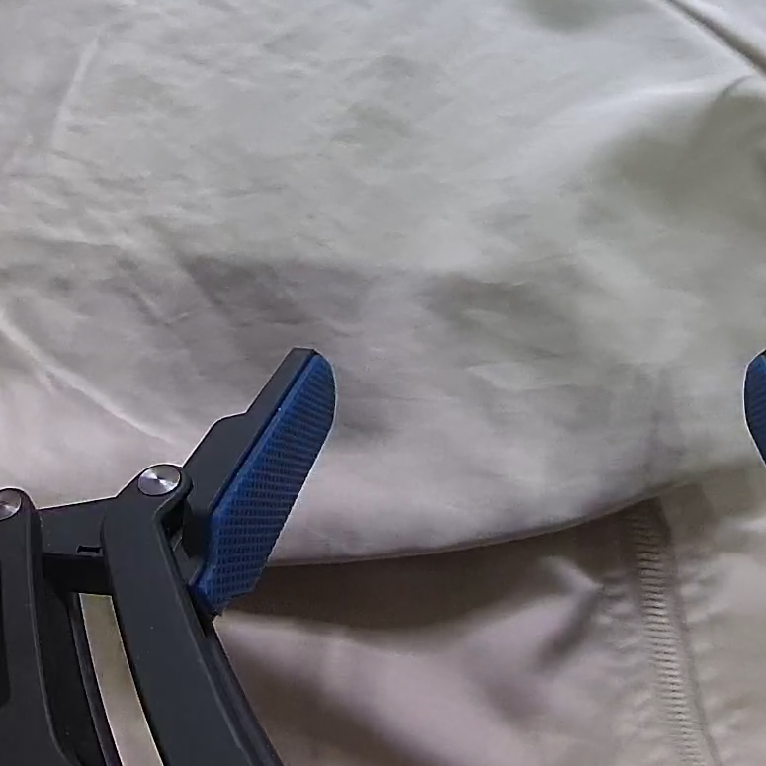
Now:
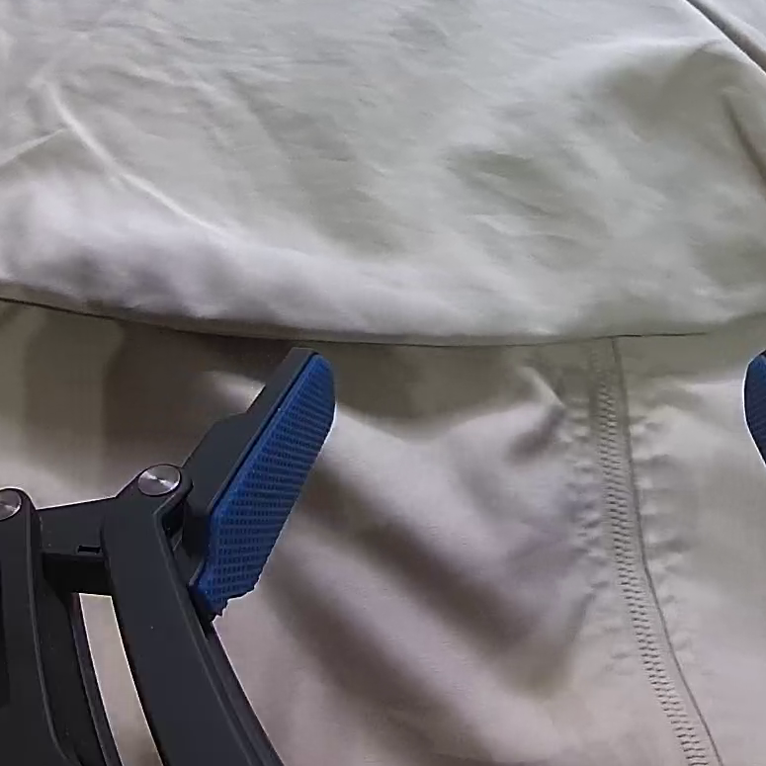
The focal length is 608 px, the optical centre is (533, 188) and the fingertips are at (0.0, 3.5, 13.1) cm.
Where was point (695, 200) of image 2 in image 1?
[738, 294]
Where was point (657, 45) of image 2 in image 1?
[671, 96]
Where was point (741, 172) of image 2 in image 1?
out of view
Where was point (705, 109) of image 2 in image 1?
[738, 172]
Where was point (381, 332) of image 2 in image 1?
[368, 552]
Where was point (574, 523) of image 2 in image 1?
[621, 710]
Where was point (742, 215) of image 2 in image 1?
out of view
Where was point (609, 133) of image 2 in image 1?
[624, 231]
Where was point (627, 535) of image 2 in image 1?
[683, 705]
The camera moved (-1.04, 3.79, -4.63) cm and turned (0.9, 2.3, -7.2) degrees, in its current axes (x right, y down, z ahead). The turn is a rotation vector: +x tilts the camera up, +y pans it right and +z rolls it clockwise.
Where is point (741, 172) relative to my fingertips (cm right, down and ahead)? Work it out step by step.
Same point in image 1: out of view, so can't triangulate
Depth by eye: about 22.6 cm
Right of the camera: about 8.1 cm
Down from the camera: about -0.6 cm
From the fingertips = (right, down, depth) - fingertips = (8.1, -0.6, 22.6) - (0.0, 3.5, 13.1) = (8.1, -4.1, 9.5) cm
Would the fingertips close on that exact spot? no
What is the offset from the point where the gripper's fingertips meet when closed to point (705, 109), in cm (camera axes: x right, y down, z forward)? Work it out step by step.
Same point in image 1: (738, 172)
Lens distortion: small
Corrected for the turn = (738, 172) rotated by (-0.9, -2.3, 7.2) degrees = (711, 206)
Disparity in y = 206 - 109 = 97 px
Pixels from centre = 206 - 188 = 18 px
Depth = (focal length * move down - pixels from centre * move ahead) / disparity = (608 * 3.79 - 18 * (-4.63)) / 97 = (2304.32 - (-83.34)) / 97 = 2387.66 / 97 = 24.6 cm
Right of the camera: about 7.1 cm
Down from the camera: about -3.3 cm
From the fingertips = (right, down, depth) - fingertips = (7.1, -3.3, 24.6) - (0.0, 3.5, 13.1) = (7.1, -6.8, 11.5) cm
Would the fingertips close on that exact spot? no
